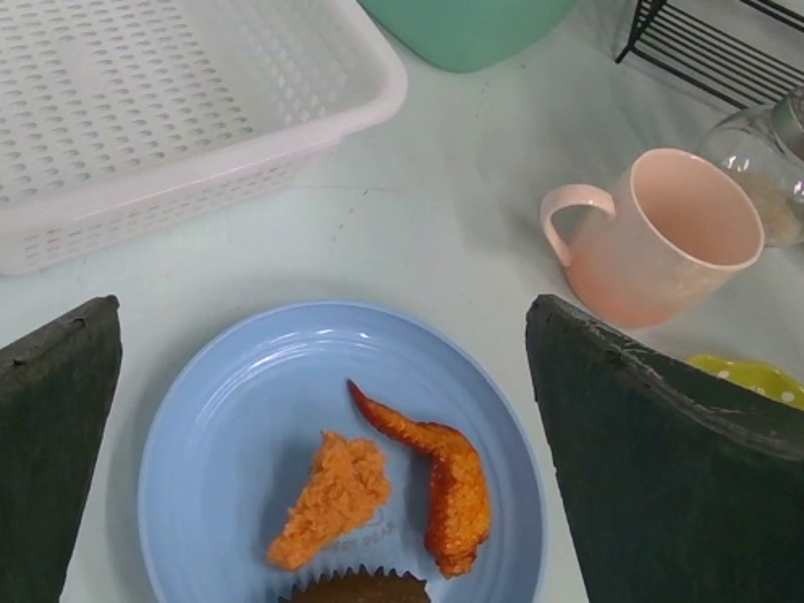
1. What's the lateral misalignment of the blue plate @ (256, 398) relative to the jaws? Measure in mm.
The left/right displacement of the blue plate @ (256, 398) relative to the tool tip is 37 mm left.
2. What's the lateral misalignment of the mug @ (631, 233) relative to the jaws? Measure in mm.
The left/right displacement of the mug @ (631, 233) relative to the tool tip is 175 mm right.
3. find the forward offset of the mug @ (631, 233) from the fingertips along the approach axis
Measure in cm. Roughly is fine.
The axial distance from the jaws to the mug @ (631, 233) is 17 cm.
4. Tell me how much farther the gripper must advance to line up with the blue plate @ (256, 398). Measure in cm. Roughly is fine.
In the gripper's forward direction, the gap from the tips to the blue plate @ (256, 398) measures 8 cm.
